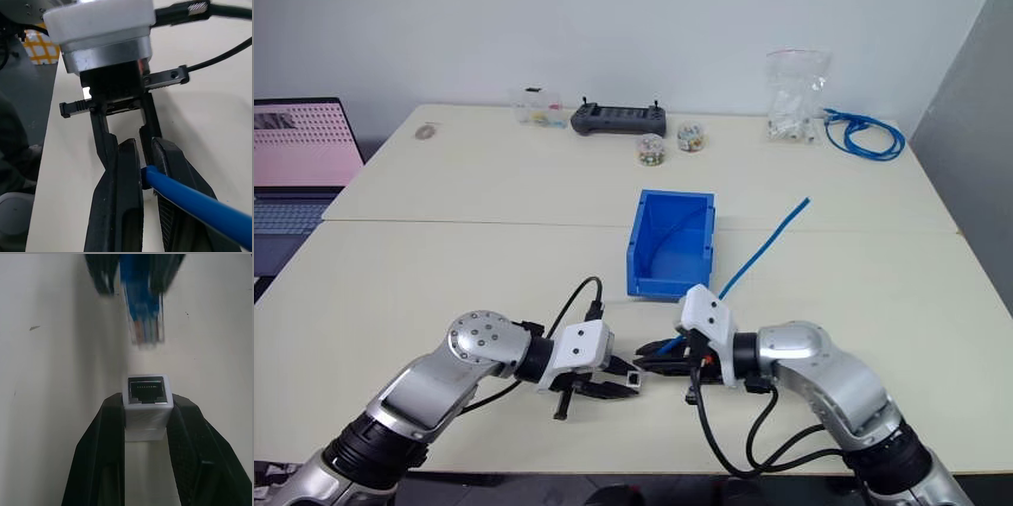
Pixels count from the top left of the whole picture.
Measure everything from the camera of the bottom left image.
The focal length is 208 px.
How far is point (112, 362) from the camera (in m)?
0.13
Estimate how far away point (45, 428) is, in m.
0.11
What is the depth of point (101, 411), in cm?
7.6
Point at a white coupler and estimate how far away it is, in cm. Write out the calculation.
Pixel: (147, 406)
Endpoints: (124, 408), (173, 405)
Apparent size = √((173 − 124)² + (408 − 405)²) = 49 px
Actual size ≈ 1.9 cm
Depth = focal length × actual size ÷ apparent size = 208 × 1.9 ÷ 49 = 8.1 cm
